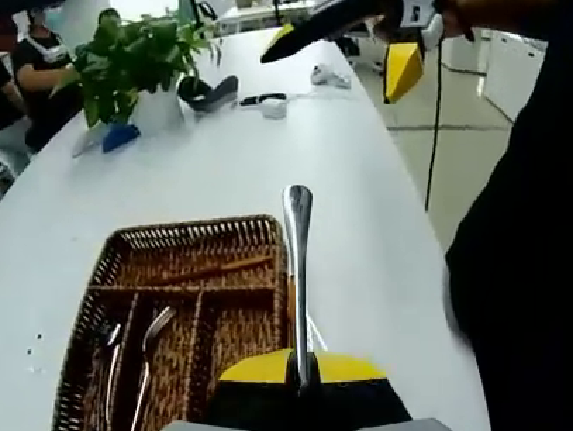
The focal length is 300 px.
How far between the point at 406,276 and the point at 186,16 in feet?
6.876

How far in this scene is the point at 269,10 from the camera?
2.655 m

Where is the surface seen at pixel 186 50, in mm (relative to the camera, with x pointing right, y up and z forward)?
(-222, 368, 558)

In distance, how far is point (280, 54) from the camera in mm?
291

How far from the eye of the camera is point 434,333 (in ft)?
0.893

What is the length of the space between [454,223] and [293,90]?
1.026 meters

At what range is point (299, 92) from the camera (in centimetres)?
74.0

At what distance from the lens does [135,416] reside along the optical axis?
0.759 feet

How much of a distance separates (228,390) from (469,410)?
269 millimetres

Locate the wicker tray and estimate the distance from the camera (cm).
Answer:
[180,248], 39.1 cm

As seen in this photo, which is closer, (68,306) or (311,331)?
(311,331)

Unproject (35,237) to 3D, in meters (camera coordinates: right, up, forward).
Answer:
(-0.552, -0.042, 0.477)

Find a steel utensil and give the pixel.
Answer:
(297,248)

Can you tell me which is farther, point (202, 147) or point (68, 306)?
point (202, 147)

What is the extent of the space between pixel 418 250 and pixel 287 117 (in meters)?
0.423

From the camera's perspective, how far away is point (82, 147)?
710 mm

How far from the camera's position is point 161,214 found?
462 millimetres

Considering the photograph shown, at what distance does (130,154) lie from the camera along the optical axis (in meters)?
0.639

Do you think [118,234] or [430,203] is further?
[430,203]
